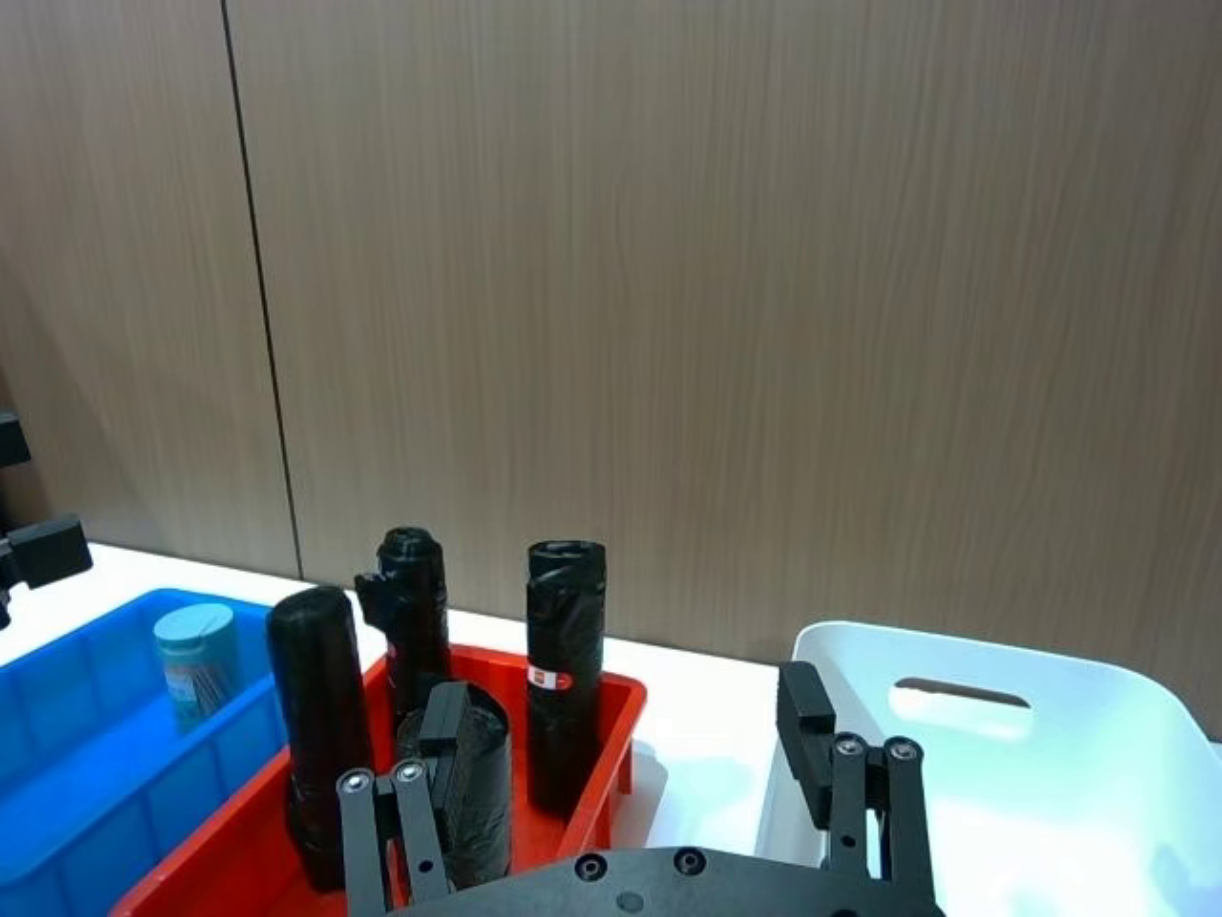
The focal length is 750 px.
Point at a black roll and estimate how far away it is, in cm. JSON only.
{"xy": [312, 635], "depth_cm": 36.0}
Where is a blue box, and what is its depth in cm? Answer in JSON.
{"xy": [79, 772], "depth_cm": 48.7}
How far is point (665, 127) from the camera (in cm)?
52.3
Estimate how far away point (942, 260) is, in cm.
49.4
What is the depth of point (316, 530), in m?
0.725
